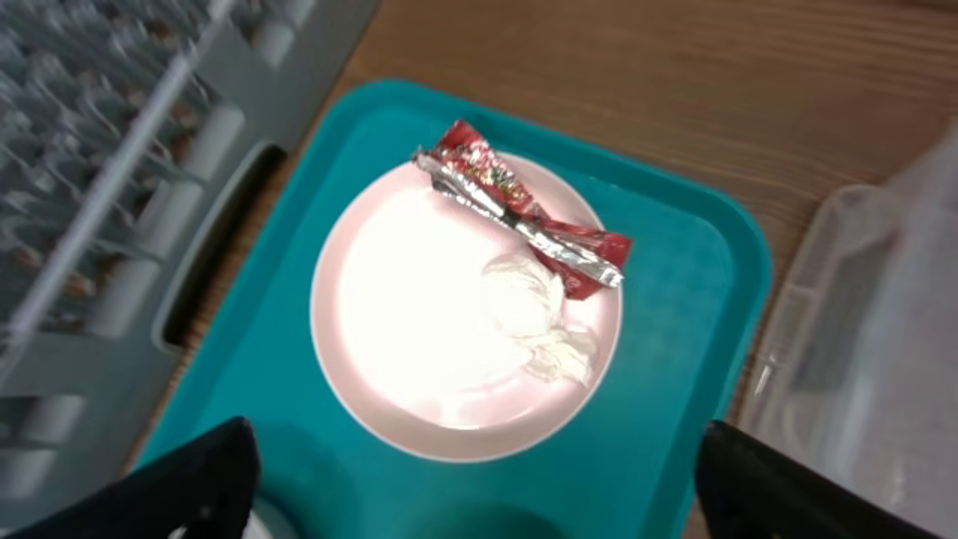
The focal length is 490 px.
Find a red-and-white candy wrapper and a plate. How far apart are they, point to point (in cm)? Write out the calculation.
Red-and-white candy wrapper: at (464, 151), depth ≈ 28.8 cm
Plate: at (430, 381), depth ≈ 29.6 cm
Difference in the image plane ≈ 13.9 cm
Depth difference = 29.6 - 28.8 = 0.8 cm
Total distance = √(difference in the image plane² + depth difference²) = √(13.9² + 0.8²) = 13.9 cm
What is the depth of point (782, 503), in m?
0.069
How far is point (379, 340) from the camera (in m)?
0.305
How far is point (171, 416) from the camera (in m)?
0.309
